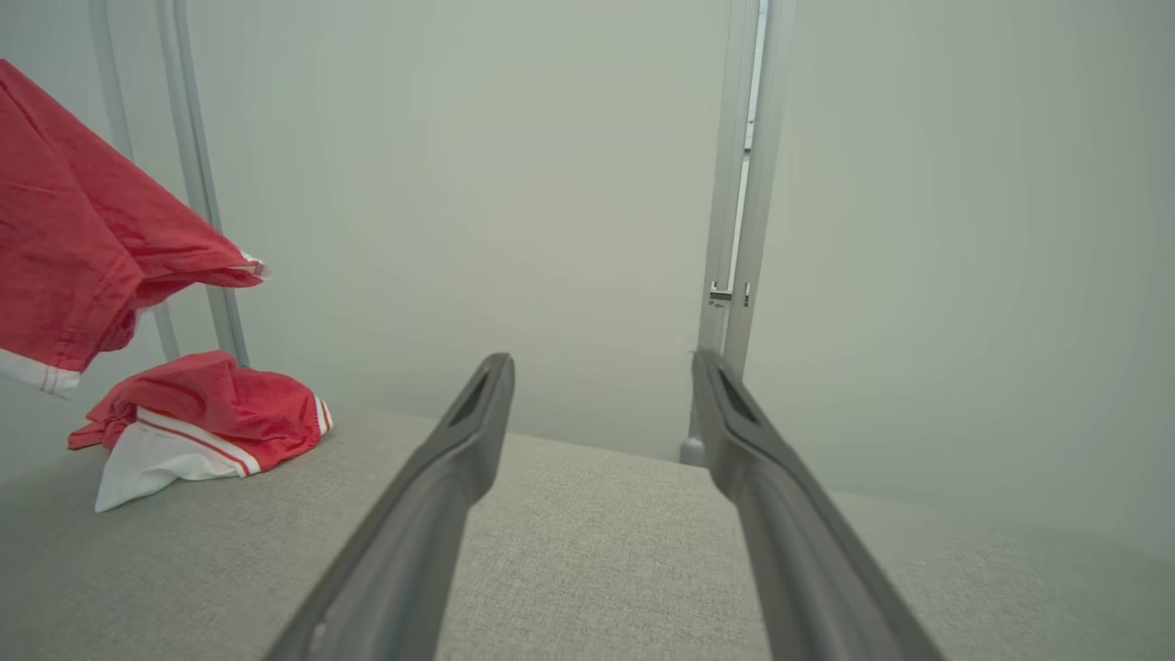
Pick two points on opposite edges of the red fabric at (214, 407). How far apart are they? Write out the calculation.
Actual span: about 19.7 cm
Opposite edges: (107, 395), (318, 419)
Apparent span = sqrt((318 - 107)^2 + (419 - 395)^2) = 212 px
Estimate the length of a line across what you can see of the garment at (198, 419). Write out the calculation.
Actual span: about 19.9 cm
Opposite edges: (101, 444), (312, 392)
Apparent span = sqrt((312 - 101)^2 + (444 - 392)^2) = 217 px
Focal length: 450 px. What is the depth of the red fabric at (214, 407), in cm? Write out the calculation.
Distance = focal length * actual span / apparent span = 450 * 19.7 / 212 = 41.8 cm
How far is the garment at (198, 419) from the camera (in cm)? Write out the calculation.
Distance = focal length * actual span / apparent span = 450 * 19.9 / 217 = 41.3 cm
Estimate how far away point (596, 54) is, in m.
0.632
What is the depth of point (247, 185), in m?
0.863
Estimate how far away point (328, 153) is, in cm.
79.3
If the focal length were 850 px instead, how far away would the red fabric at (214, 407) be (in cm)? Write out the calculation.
Distance = focal length * actual span / apparent span = 850 * 19.7 / 212 = 79.0 cm
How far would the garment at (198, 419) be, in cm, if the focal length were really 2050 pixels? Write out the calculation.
Distance = focal length * actual span / apparent span = 2050 * 19.9 / 217 = 188.0 cm
